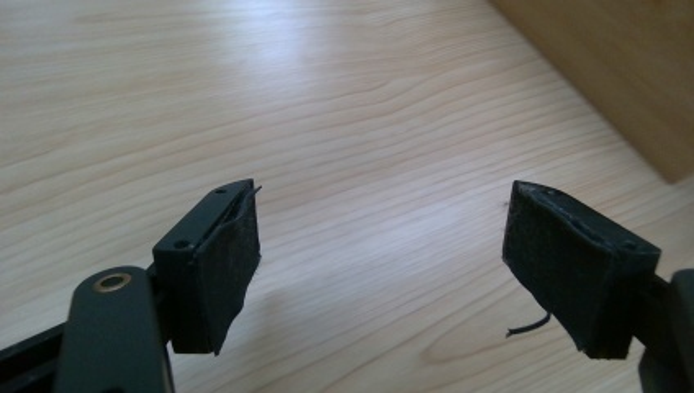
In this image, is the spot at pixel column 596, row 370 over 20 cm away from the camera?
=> No
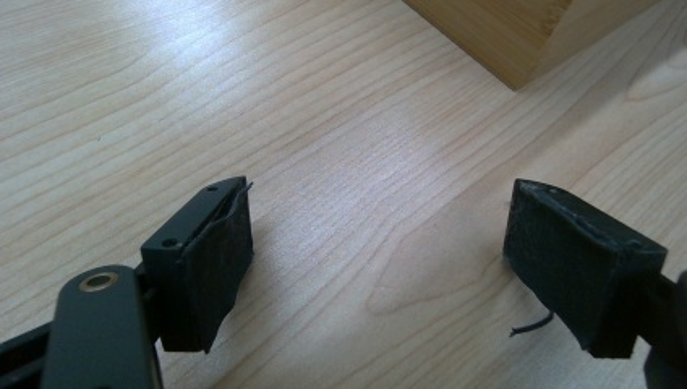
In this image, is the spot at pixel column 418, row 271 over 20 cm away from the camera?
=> No
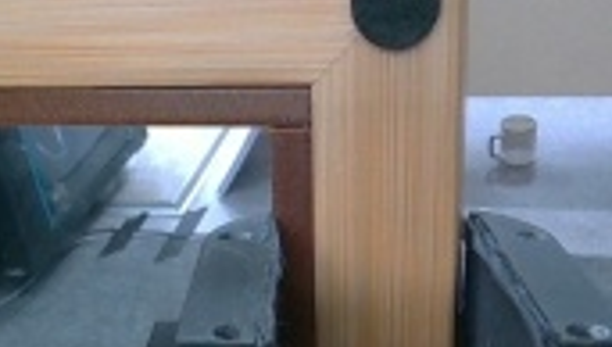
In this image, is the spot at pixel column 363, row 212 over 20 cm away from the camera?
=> No
